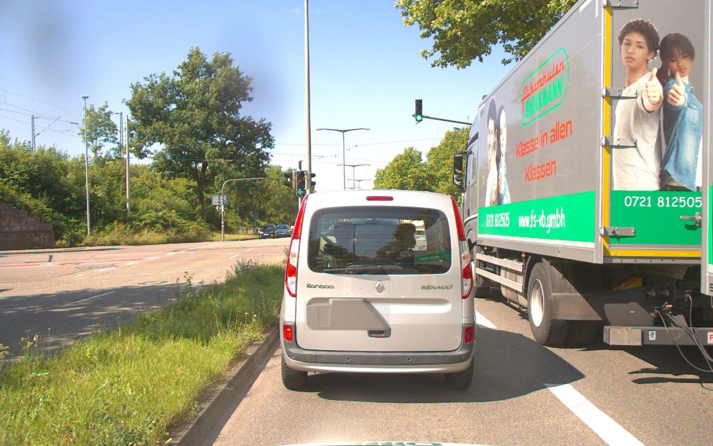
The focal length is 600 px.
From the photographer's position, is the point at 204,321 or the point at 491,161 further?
the point at 491,161

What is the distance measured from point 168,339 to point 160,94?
68191 millimetres

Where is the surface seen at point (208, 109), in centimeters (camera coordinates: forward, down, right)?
(7046, -1230, -1812)

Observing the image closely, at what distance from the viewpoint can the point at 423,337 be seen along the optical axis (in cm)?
499

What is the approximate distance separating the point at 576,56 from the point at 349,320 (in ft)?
12.1

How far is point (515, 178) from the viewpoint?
8.89 metres

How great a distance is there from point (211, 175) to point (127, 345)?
228ft

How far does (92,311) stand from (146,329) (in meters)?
4.84

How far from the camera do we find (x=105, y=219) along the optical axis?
4586 centimetres

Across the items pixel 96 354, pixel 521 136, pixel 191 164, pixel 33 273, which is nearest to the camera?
pixel 96 354

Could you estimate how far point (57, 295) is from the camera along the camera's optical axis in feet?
47.1

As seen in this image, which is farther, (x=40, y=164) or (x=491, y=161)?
(x=40, y=164)

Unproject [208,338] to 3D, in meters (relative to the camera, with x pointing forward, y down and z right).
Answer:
(6.44, 1.22, -1.65)

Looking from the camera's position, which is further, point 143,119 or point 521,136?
point 143,119

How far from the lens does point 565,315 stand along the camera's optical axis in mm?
6965

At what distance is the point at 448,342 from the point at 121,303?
917cm

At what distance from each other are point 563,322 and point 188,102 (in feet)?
216

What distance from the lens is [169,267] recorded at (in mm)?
23214

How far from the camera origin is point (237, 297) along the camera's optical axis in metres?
9.70

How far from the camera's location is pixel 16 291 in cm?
1626

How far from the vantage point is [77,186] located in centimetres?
4513

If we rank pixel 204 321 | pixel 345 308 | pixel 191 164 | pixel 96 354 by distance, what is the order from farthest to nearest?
1. pixel 191 164
2. pixel 204 321
3. pixel 96 354
4. pixel 345 308

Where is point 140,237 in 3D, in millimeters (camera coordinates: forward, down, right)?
(45795, 1341, -16928)
